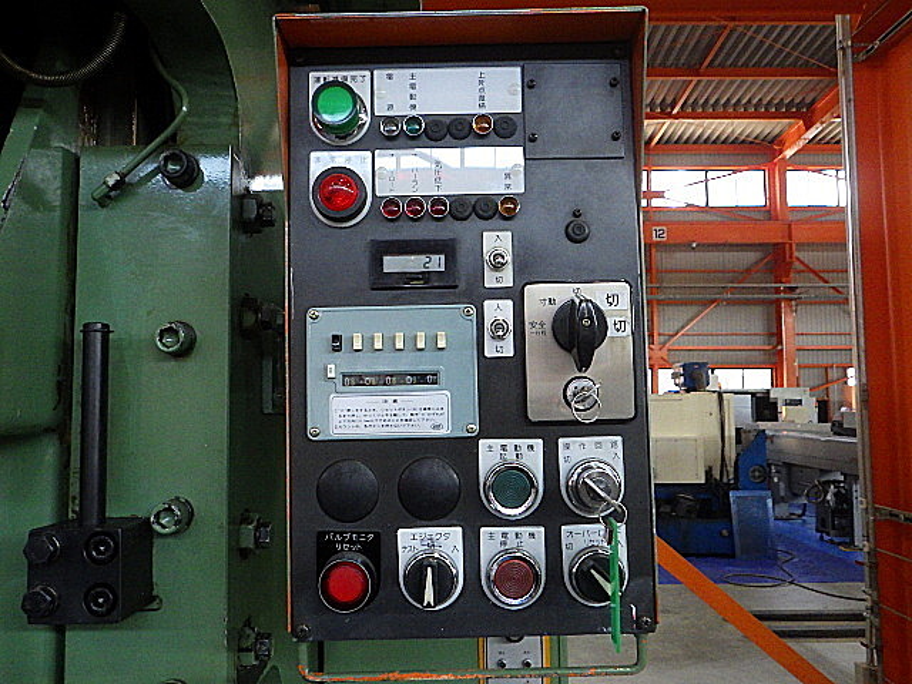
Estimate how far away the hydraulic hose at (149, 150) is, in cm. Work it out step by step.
Edges: (160, 60), (99, 205)
Physical size ≈ 14.8 cm
Size in the image = √((160 - 99)² + (205 - 60)²) = 157 px
Focal length ≈ 740 px
Distance = focal length × physical size / size in the image = 740 × 14.8 / 157 = 69.8 cm
